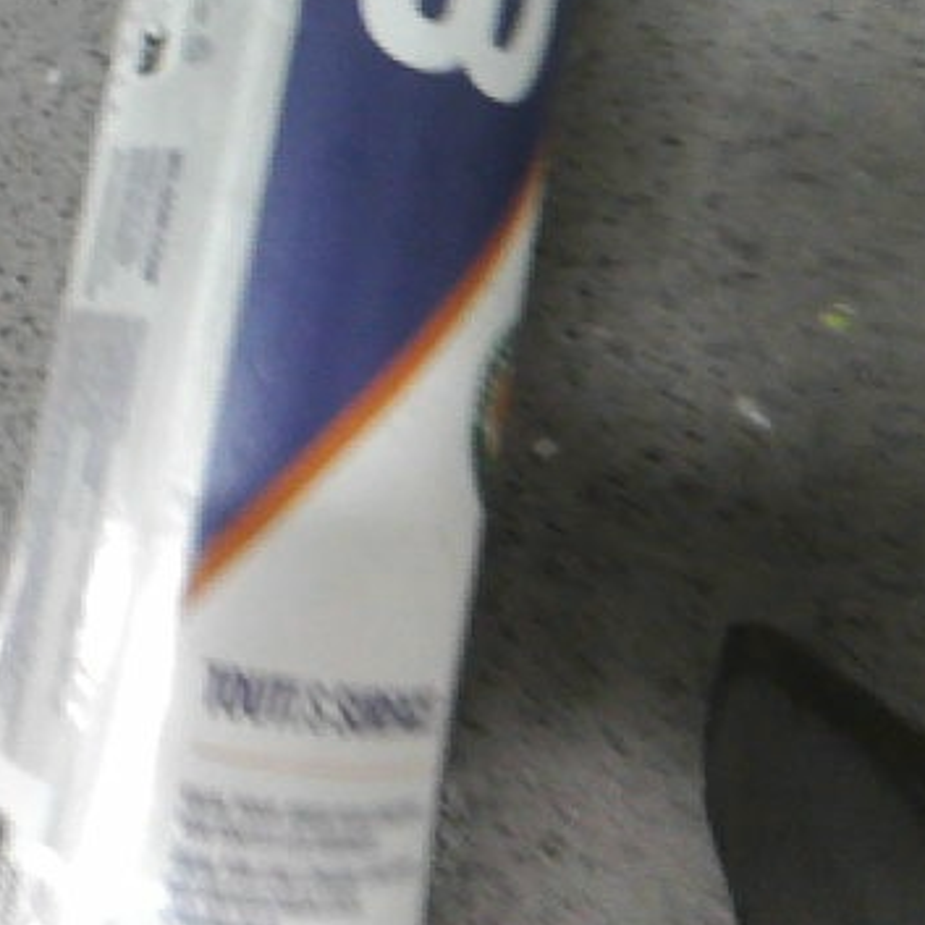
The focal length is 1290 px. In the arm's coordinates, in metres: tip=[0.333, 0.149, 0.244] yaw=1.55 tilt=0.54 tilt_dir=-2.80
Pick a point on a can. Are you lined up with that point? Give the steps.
Can: pixel (189, 852)
Where the gripper would land: (438, 662)
Offset right in the image ≈ -0.033 m
Offset up in the image ≈ -0.024 m
Image right, in the arm's axes = (cos(yaw), sin(yaw)) = (cos(1.55), sin(1.55)) = (0.021, 1.000)
Image up, in the arm's axes = (-sin(yaw), cos(yaw)) = (-1.000, 0.021)
Move = offset right × image right + offset up × image up = -0.033 × (0.021, 1.000) + (-0.024) × (-1.000, 0.021) = (0.023, -0.034) m
Target = tip + move = (0.333, 0.149) + (0.023, -0.034) = (0.356, 0.115) m
Length of the move = √(0.023² + (-0.034)²) = 0.041 m
Lined up (within 0.02 m)? 0.041 ≥ 0.02, so no
